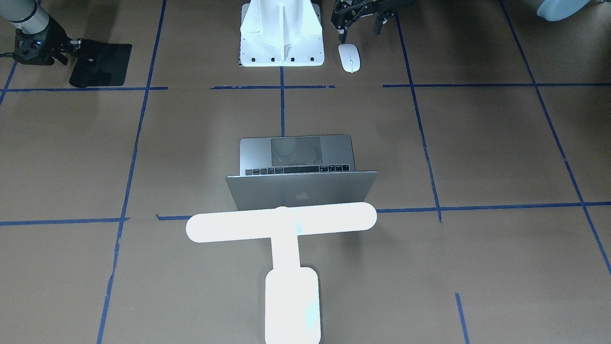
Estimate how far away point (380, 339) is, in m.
0.729
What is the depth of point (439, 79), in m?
1.036
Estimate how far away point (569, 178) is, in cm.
91.7
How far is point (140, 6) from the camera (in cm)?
111.3
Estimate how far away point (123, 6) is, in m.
1.105
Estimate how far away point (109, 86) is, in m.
0.973
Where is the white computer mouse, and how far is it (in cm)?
(349, 54), 102.7 cm
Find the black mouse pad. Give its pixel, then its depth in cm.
(98, 63), 100.2 cm
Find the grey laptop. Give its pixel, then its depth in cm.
(281, 170), 87.3 cm
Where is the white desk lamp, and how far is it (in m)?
(292, 307), 0.427 m
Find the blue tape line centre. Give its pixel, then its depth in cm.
(282, 107), 96.5 cm
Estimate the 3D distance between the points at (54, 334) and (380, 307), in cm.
71.2
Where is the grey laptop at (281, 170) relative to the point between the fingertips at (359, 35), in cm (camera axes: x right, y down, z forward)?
-18.8, 31.4, 10.3
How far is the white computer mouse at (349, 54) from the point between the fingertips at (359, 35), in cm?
26.3
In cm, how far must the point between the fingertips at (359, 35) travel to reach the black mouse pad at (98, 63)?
79.0
